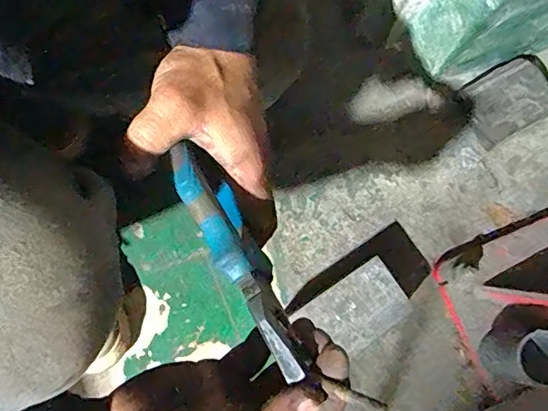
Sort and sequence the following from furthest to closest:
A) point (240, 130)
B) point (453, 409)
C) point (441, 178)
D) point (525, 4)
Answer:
1. point (441, 178)
2. point (453, 409)
3. point (525, 4)
4. point (240, 130)

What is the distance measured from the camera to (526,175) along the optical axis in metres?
0.76

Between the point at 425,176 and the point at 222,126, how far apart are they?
0.49m

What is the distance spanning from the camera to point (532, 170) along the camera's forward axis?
2.491 ft

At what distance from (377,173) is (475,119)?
16.2 centimetres

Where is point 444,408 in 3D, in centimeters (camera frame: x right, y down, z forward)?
(21.8, 25.9, 66.4)

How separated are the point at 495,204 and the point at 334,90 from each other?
0.28 metres

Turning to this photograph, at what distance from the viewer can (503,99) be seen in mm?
737

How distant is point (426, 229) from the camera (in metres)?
0.72

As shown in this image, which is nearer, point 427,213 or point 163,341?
point 163,341

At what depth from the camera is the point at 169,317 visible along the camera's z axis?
26.26 inches

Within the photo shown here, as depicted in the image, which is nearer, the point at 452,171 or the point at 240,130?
the point at 240,130

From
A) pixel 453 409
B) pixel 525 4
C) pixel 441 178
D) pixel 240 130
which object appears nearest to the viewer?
pixel 240 130

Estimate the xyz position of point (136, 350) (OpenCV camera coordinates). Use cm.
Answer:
(-17.7, 18.6, 65.8)

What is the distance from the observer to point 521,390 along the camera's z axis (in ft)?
2.14

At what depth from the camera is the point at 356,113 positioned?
0.77m

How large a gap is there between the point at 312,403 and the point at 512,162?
2.028 feet

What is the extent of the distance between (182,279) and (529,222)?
1.604 ft

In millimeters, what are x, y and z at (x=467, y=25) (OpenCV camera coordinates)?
(232, -216, 623)

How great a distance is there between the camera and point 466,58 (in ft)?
2.25

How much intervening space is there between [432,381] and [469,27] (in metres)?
0.45

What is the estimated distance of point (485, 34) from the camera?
0.62 metres

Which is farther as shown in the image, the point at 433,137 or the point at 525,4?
the point at 433,137
